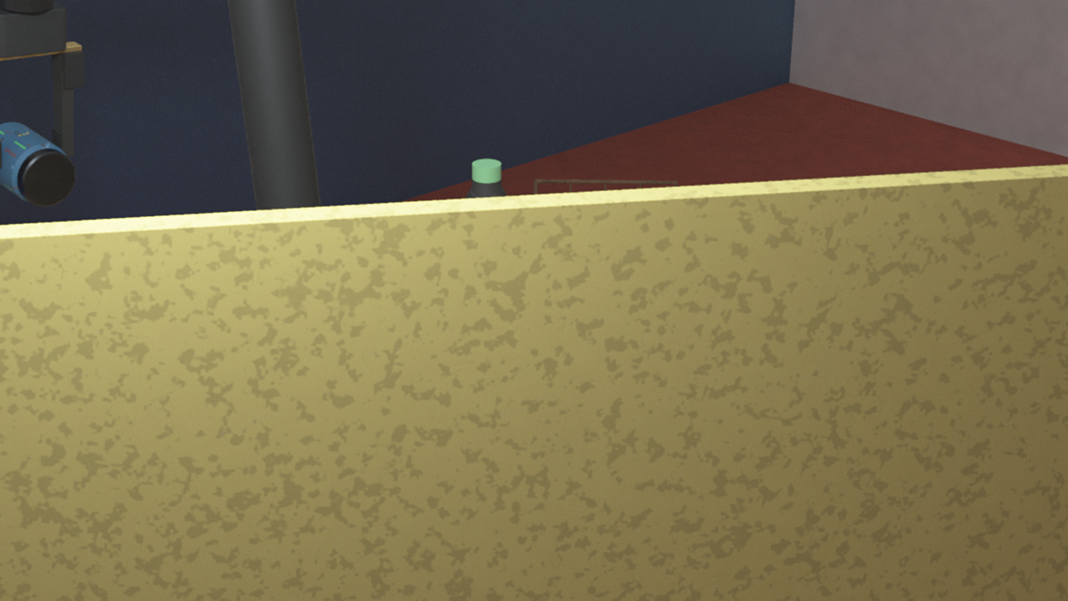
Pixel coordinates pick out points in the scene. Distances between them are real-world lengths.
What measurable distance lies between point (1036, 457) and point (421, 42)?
371.7 cm

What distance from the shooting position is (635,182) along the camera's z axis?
236.7 cm

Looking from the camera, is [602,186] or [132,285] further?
[602,186]

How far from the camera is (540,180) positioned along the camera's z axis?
7.768ft

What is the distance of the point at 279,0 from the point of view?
1471 millimetres

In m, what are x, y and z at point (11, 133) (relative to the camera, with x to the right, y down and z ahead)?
(-0.583, -0.187, 1.868)

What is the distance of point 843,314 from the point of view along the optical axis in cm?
104.9

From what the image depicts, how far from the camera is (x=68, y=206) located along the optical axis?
4055mm

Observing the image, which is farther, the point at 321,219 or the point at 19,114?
the point at 19,114

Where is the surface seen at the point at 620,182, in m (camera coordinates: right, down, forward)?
(0.122, -0.167, 2.367)

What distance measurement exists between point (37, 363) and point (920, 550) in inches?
23.22

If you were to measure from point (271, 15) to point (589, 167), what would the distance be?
365.4 cm

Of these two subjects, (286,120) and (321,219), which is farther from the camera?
(286,120)

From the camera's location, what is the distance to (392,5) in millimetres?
4573

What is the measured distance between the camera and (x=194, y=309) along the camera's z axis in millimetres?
967

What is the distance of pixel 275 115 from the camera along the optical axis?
1.497 meters

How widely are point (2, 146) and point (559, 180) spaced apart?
0.808m
